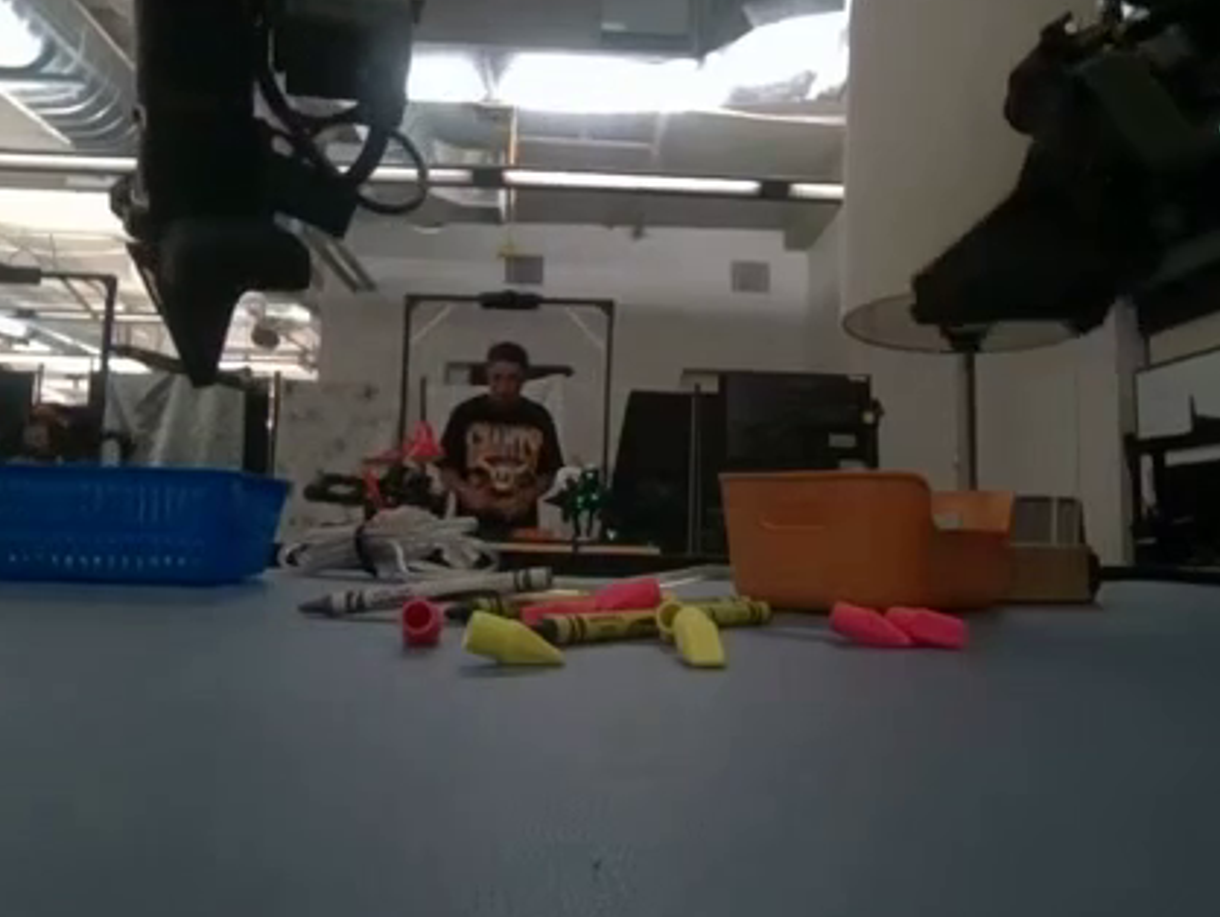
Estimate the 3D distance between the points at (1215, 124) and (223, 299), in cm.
47.3
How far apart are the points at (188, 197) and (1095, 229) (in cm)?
41.4
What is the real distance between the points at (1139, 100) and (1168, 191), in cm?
3.5
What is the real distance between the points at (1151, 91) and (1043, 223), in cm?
7.3
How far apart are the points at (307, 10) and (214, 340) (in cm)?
17.9
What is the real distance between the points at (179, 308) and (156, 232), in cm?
4.6
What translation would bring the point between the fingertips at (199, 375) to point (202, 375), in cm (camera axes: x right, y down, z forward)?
0.4, 0.0, -0.6
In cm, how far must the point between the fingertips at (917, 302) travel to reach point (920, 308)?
1.5
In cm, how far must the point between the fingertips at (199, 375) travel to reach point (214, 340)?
2.8
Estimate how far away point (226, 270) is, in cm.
43.3
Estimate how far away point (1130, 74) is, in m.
0.344
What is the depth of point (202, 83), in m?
0.459
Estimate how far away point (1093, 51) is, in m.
0.351
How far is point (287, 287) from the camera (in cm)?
45.2
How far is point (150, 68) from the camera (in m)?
0.458
